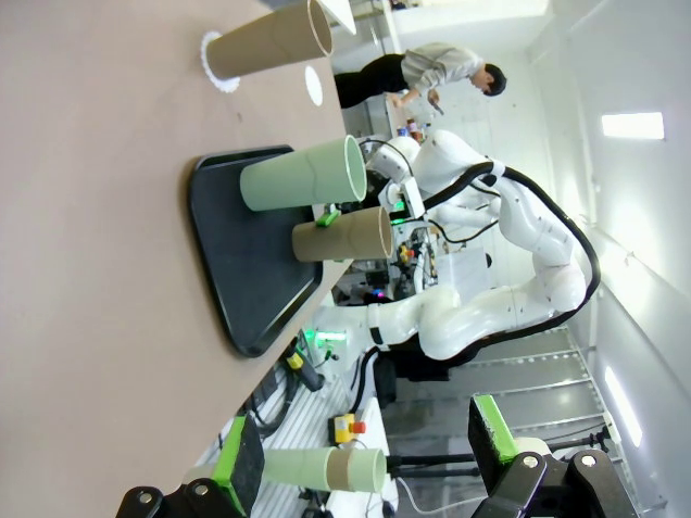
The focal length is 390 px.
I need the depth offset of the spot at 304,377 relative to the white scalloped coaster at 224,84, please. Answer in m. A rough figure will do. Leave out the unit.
0.4
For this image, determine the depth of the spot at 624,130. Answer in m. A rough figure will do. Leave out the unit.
2.6
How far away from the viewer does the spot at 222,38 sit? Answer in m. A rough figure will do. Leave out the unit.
0.5
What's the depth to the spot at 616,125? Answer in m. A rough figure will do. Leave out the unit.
2.7
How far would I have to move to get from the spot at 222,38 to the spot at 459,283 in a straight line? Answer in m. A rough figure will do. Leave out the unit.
2.3
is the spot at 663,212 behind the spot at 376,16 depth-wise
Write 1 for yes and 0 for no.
0
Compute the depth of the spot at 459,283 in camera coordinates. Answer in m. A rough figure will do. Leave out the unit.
2.5
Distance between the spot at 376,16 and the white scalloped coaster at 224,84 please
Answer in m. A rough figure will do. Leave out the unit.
3.6
